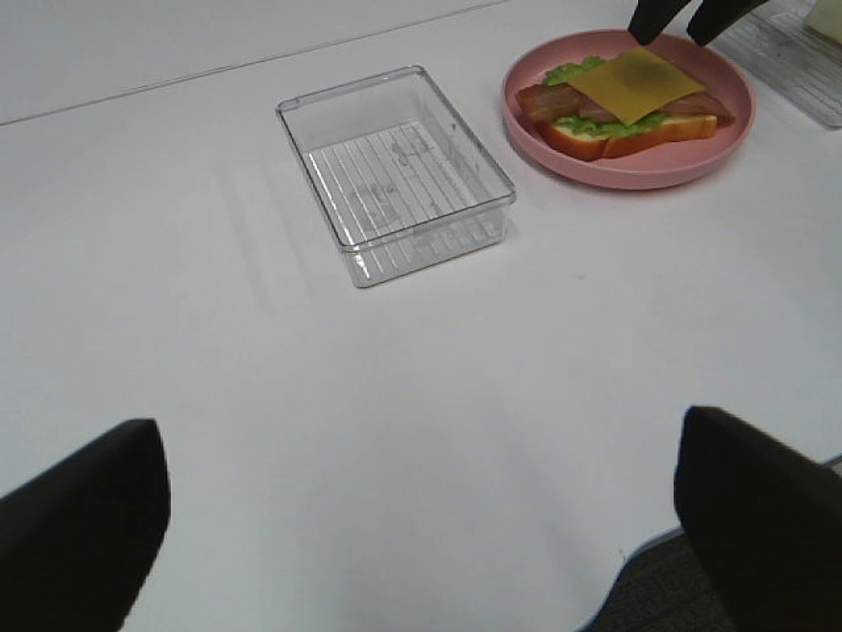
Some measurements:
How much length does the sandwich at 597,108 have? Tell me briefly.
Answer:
End to end, the sandwich at 597,108 spans about 150mm.
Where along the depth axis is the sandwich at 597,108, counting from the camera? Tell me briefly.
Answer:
The sandwich at 597,108 is at a depth of 543mm.
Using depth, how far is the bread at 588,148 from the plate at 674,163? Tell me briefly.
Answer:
The vector from the bread at 588,148 to the plate at 674,163 has a length of 71mm.
